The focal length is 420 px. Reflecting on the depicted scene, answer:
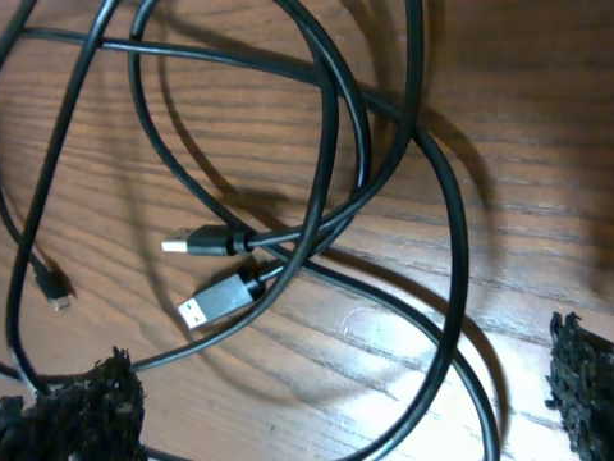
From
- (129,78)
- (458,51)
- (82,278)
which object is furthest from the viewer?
(82,278)

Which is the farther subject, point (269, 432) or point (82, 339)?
point (82, 339)

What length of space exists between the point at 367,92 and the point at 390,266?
57 millimetres

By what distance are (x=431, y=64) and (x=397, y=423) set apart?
11.5 cm

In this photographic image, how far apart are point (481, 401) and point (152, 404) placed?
0.567 feet

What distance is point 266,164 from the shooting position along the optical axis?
156mm

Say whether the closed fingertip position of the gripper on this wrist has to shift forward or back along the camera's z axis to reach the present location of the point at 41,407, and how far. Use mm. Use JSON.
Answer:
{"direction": "back", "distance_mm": 23}

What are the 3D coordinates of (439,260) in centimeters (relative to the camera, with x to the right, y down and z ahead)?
(4.2, 0.9, 12.8)

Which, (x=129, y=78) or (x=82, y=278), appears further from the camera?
(x=82, y=278)

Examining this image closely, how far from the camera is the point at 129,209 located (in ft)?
0.669

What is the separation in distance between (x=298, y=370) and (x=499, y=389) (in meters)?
0.076

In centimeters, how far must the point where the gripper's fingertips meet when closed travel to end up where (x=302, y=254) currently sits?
5.1

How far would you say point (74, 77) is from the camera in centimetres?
17.9

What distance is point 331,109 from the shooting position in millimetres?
128

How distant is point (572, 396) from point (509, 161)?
0.061m

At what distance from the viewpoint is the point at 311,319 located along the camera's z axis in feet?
0.521

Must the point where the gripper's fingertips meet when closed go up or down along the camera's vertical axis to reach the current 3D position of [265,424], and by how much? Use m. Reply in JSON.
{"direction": "down", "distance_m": 0.050}

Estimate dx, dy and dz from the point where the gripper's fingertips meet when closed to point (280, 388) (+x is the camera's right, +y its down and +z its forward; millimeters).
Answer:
(-16, 32, 79)

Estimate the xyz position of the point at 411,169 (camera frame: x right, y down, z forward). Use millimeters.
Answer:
(33, -19, 128)

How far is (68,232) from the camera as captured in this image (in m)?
0.236

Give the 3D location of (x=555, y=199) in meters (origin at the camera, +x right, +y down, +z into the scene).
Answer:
(0.067, -0.009, 0.108)

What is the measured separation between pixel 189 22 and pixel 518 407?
0.588 feet

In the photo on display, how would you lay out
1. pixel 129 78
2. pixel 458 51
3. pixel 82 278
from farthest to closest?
pixel 82 278
pixel 129 78
pixel 458 51

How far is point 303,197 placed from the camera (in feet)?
0.494

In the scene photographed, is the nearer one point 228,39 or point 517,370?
point 517,370

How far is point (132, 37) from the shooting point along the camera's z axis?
172mm

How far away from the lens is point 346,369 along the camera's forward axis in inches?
6.09
